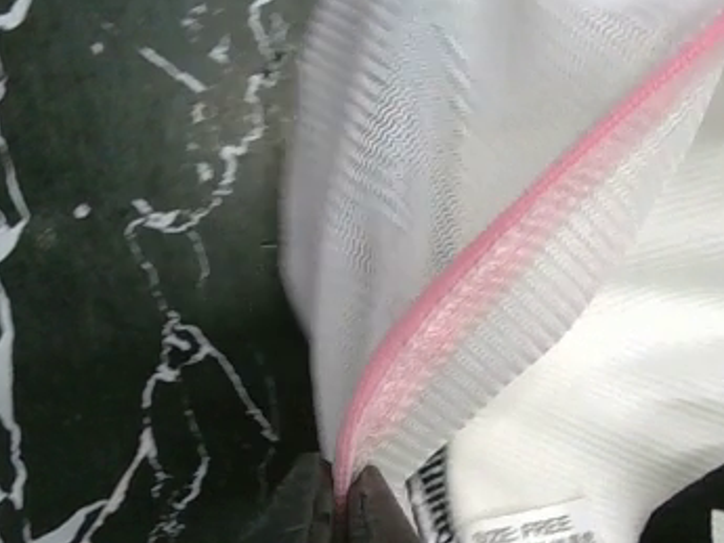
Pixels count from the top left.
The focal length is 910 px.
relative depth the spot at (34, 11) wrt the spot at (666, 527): 5.1 cm
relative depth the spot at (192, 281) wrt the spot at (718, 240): 5.2 cm
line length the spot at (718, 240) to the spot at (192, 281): 12.3 cm
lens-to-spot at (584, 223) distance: 13.7 cm
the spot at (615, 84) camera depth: 14.5 cm
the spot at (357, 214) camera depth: 15.1 cm
